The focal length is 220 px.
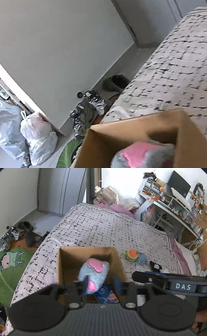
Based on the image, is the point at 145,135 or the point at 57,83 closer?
the point at 145,135

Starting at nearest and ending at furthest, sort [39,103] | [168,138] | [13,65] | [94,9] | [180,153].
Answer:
[180,153]
[168,138]
[13,65]
[39,103]
[94,9]

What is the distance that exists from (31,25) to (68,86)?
47.3 cm

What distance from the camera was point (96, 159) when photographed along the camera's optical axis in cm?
32.4

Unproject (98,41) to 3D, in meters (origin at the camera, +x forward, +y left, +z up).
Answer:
(1.608, 0.047, 0.313)

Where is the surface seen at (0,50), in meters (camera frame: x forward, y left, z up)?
(1.188, 0.611, 0.212)

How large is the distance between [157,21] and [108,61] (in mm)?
464

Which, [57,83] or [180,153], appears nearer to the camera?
[180,153]

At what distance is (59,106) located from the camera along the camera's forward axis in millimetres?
1444

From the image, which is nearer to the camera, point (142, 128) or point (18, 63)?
point (142, 128)

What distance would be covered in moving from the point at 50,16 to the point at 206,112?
125.2 cm

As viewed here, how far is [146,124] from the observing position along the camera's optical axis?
0.282 m

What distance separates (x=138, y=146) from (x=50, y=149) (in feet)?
4.033

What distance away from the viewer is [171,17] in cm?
141.5

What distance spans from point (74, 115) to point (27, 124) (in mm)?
313

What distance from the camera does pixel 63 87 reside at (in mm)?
1453

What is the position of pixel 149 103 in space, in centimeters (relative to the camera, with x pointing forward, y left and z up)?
(43.6, -9.2, -4.0)

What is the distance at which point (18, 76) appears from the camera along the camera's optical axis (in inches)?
49.86

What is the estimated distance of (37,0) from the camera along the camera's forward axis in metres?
1.293

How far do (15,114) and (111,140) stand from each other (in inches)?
50.43

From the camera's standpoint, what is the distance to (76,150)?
1263 mm

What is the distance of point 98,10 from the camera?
5.208 ft

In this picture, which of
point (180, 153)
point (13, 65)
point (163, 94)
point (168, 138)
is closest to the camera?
point (180, 153)
